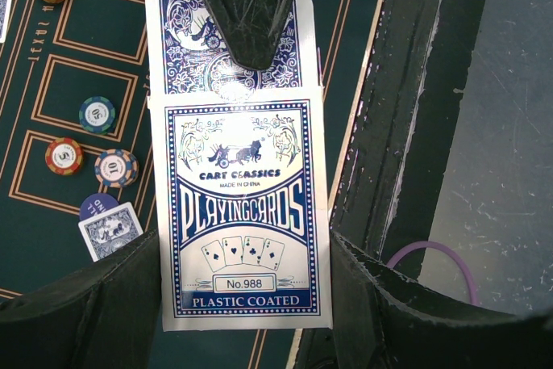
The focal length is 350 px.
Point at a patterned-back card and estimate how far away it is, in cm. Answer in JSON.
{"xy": [190, 38], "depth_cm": 13.1}
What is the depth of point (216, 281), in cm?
12.5
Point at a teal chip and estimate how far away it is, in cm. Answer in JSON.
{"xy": [97, 115], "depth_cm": 38.1}
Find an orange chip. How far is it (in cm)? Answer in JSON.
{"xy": [64, 156], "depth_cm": 37.5}
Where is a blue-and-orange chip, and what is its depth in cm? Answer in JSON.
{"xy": [116, 167], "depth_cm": 36.8}
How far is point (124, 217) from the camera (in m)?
0.385
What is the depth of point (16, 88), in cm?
39.6
